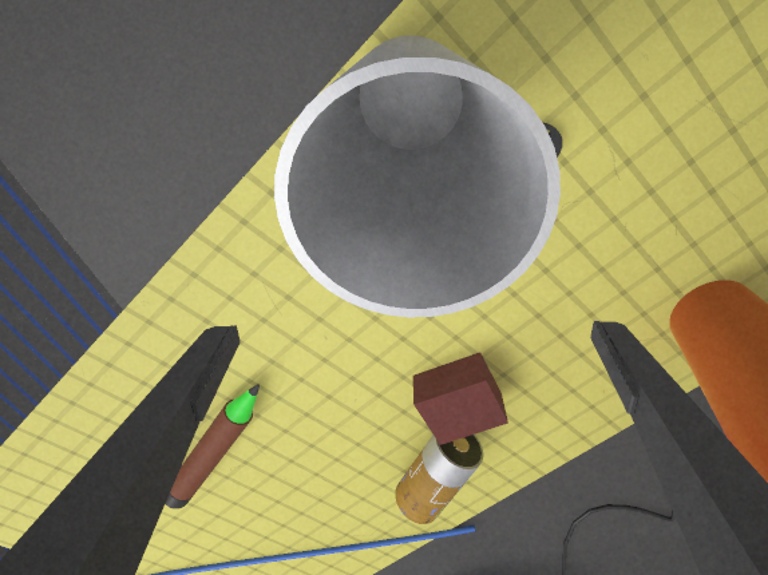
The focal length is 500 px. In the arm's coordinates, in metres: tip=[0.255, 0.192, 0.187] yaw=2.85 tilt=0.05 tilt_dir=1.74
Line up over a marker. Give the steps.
Marker: pixel (212, 447)
Spot straight below the gripper: (406, 115)
Offset right in the picture: about -0.119 m
Offset up in the picture: about -0.190 m
Picture right, in the arm's axes = (cos(yaw), sin(yaw)) = (cos(2.85), sin(2.85)) = (-0.958, 0.287)
Picture up, in the arm's axes = (-sin(yaw), cos(yaw)) = (-0.287, -0.958)
Move = offset right * picture right + offset up * picture up = -0.119 * (-0.958, 0.287) + (-0.190) * (-0.287, -0.958) = (0.169, 0.148) m
Goal = tip + move = (0.255, 0.192) + (0.169, 0.148) = (0.424, 0.340) m
Length of the move = sqrt(0.169^2 + 0.148^2) = 0.225 m
Lined up to begin with (within 0.02 m)? 0.225 >= 0.02, so no
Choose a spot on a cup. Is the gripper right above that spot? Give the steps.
Cup: pixel (416, 182)
Spot straight below the gripper: (406, 115)
Offset right in the picture: about 0.002 m
Offset up in the picture: about -0.018 m
Picture right, in the arm's axes = (cos(yaw), sin(yaw)) = (cos(2.85), sin(2.85)) = (-0.958, 0.287)
Picture up, in the arm's axes = (-sin(yaw), cos(yaw)) = (-0.287, -0.958)
Move = offset right * picture right + offset up * picture up = 0.002 * (-0.958, 0.287) + (-0.018) * (-0.287, -0.958) = (0.003, 0.018) m
Goal = tip + move = (0.255, 0.192) + (0.003, 0.018) = (0.258, 0.210) m
Length of the move = sqrt(0.003^2 + 0.018^2) = 0.018 m
Lined up (within 0.02 m)? 0.018 < 0.02, so yes
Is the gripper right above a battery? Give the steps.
Battery: pixel (436, 478)
Spot straight below the gripper: (406, 115)
Offset right in the picture: about 0.013 m
Offset up in the picture: about -0.209 m
Picture right, in the arm's axes = (cos(yaw), sin(yaw)) = (cos(2.85), sin(2.85)) = (-0.958, 0.287)
Picture up, in the arm's axes = (-sin(yaw), cos(yaw)) = (-0.287, -0.958)
Move = offset right * picture right + offset up * picture up = 0.013 * (-0.958, 0.287) + (-0.209) * (-0.287, -0.958) = (0.048, 0.204) m
Goal = tip + move = (0.255, 0.192) + (0.048, 0.204) = (0.303, 0.396) m
Length of the move = sqrt(0.048^2 + 0.204^2) = 0.210 m
Lined up (within 0.02 m)? 0.210 >= 0.02, so no
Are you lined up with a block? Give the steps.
Block: pixel (459, 399)
Spot straight below the gripper: (406, 115)
Offset right in the picture: about 0.025 m
Offset up in the picture: about -0.152 m
Picture right, in the arm's axes = (cos(yaw), sin(yaw)) = (cos(2.85), sin(2.85)) = (-0.958, 0.287)
Picture up, in the arm's axes = (-sin(yaw), cos(yaw)) = (-0.287, -0.958)
Move = offset right * picture right + offset up * picture up = 0.025 * (-0.958, 0.287) + (-0.152) * (-0.287, -0.958) = (0.020, 0.153) m
Goal = tip + move = (0.255, 0.192) + (0.020, 0.153) = (0.275, 0.345) m
Length of the move = sqrt(0.020^2 + 0.153^2) = 0.154 m
Lined up (within 0.02 m)? 0.154 >= 0.02, so no
